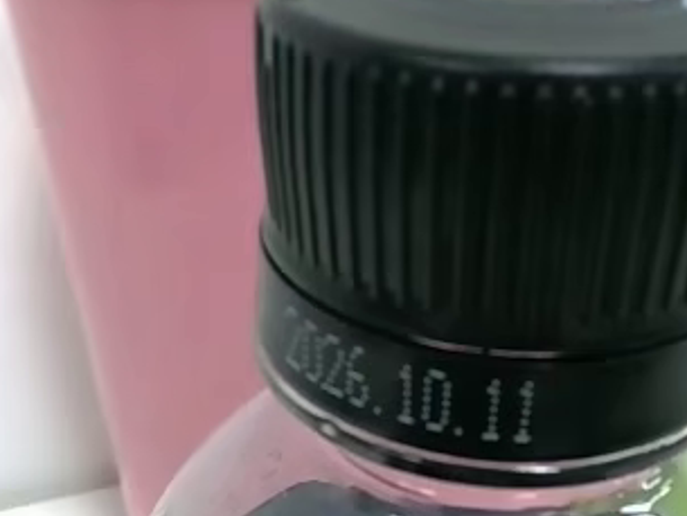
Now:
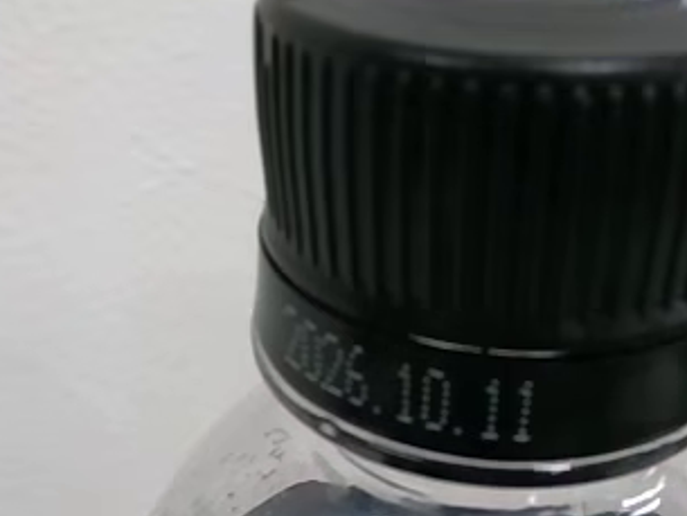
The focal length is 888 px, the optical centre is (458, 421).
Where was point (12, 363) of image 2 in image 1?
out of view
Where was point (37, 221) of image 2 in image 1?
out of view
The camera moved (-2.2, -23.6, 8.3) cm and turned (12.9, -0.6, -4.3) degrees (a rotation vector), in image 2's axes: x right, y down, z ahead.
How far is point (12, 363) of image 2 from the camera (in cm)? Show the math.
In image 1: out of view, so can't triangulate
Estimated depth: about 18.1 cm
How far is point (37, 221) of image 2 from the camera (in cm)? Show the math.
In image 1: out of view, so can't triangulate
Estimated depth: about 17.5 cm
